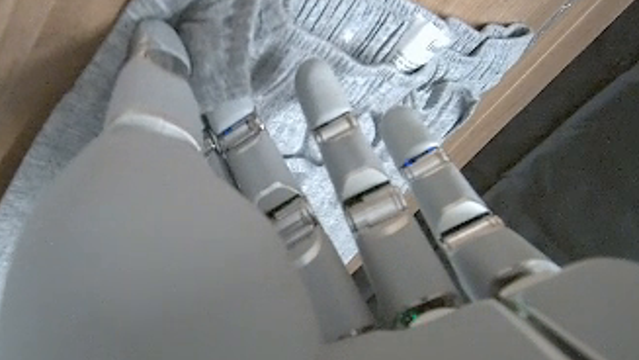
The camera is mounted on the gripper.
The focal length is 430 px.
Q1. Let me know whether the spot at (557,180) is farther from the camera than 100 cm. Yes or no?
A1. No

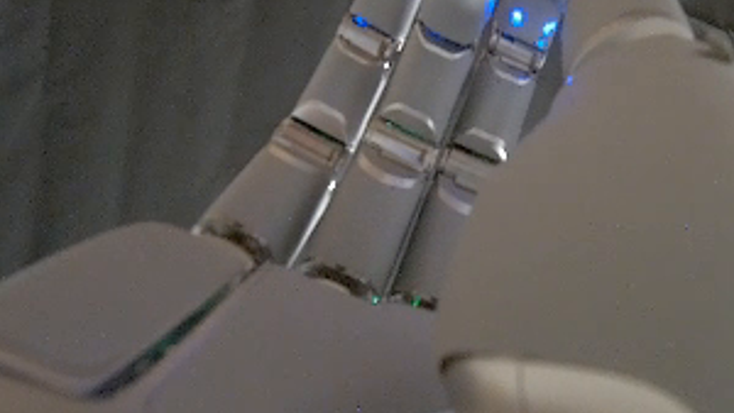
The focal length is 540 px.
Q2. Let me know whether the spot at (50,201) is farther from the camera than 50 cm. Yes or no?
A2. Yes

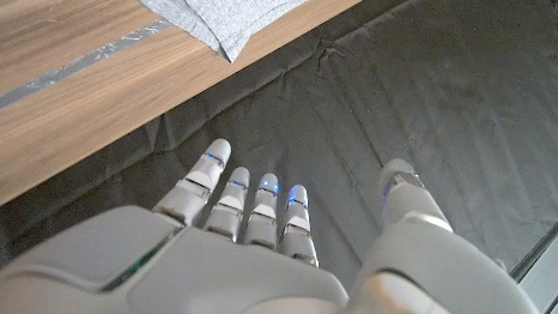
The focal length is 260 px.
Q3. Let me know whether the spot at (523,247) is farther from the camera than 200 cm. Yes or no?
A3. No

